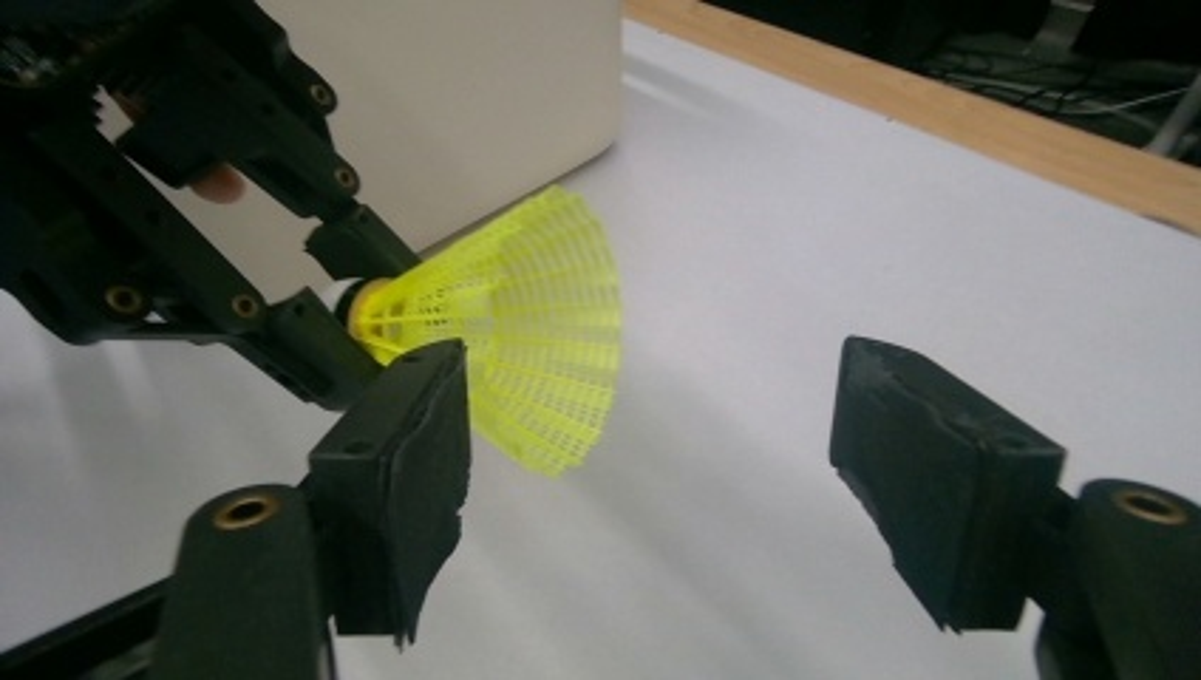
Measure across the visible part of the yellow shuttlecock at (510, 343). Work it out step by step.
Actual span ≈ 6.0 cm
Edge pixels: (457, 244), (576, 463)
Span in pixels = √((576 − 457)² + (463 − 244)²) = 249 px
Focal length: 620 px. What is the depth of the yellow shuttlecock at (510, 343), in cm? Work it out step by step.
Depth = focal length × actual span / span in pixels = 620 × 6.0 / 249 = 14.9 cm
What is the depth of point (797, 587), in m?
0.20
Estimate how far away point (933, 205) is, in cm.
32.7
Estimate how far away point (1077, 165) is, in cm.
36.0
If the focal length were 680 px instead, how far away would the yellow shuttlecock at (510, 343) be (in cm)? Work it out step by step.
Depth = focal length × actual span / span in pixels = 680 × 6.0 / 249 = 16.4 cm
